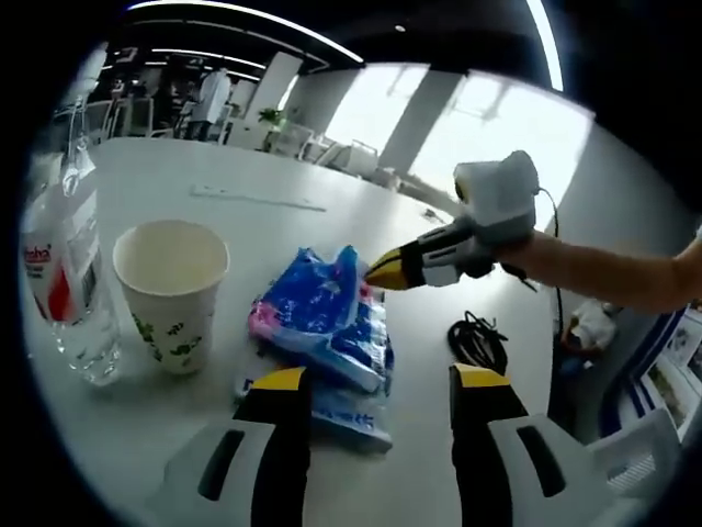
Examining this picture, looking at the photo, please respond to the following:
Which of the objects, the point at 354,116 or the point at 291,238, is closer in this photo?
the point at 291,238

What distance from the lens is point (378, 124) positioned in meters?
3.08

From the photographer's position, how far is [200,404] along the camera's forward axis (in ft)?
0.32

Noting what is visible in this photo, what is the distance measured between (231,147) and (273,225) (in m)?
0.66

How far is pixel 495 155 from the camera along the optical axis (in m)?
2.04

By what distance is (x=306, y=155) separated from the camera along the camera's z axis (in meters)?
2.92

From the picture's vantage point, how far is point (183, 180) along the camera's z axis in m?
0.31

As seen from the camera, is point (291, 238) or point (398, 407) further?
point (291, 238)

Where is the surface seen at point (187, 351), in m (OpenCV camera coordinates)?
(-0.105, 0.046, 0.095)

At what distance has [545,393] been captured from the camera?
267mm

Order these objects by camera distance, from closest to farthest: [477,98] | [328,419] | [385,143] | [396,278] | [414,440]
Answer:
[328,419] < [414,440] < [396,278] < [477,98] < [385,143]

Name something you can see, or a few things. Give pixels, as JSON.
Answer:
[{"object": "paper cup", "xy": [170, 289]}]

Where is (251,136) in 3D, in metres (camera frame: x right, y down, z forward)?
(-1.511, -1.669, 2.280)

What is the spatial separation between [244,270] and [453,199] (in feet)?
8.23

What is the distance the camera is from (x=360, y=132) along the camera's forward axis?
331.4 cm

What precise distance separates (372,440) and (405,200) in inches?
49.87

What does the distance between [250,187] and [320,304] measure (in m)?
0.38

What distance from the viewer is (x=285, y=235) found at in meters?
0.33
